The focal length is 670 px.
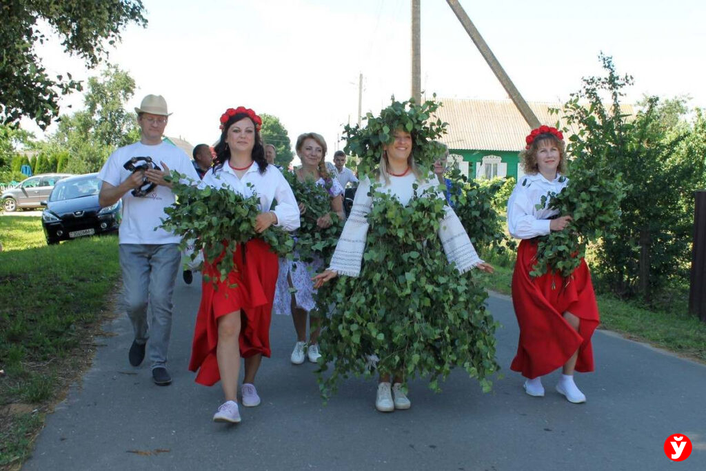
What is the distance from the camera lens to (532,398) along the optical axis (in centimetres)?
523

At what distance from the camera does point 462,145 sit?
1722 inches

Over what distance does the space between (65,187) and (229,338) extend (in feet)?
50.5

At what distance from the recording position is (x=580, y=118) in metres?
10.0

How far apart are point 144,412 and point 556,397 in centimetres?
310

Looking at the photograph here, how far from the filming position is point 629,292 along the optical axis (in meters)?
11.1

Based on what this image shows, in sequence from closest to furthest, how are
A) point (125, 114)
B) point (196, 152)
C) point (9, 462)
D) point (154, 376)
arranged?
point (9, 462) → point (154, 376) → point (196, 152) → point (125, 114)

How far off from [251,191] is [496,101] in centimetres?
4605

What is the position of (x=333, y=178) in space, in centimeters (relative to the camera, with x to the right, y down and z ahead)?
(-19, -54, 644)

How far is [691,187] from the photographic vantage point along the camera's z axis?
10.2 m

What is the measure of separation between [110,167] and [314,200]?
169 centimetres

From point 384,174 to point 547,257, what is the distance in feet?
4.54

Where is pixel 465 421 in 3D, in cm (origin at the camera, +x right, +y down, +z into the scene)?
(79, 130, 470)

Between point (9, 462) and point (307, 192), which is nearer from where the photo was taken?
point (9, 462)

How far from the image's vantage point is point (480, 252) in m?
6.11

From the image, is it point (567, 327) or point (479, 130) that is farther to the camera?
point (479, 130)

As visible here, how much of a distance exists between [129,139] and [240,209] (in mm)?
54608

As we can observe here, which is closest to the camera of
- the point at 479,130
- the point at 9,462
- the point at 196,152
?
the point at 9,462

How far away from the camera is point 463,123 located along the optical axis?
151 ft

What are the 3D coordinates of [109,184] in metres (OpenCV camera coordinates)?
(-1.95, -0.41, 5.41)

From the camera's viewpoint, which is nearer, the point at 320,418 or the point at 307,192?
the point at 320,418

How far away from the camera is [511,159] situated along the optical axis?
44469mm

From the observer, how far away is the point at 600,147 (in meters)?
10.1
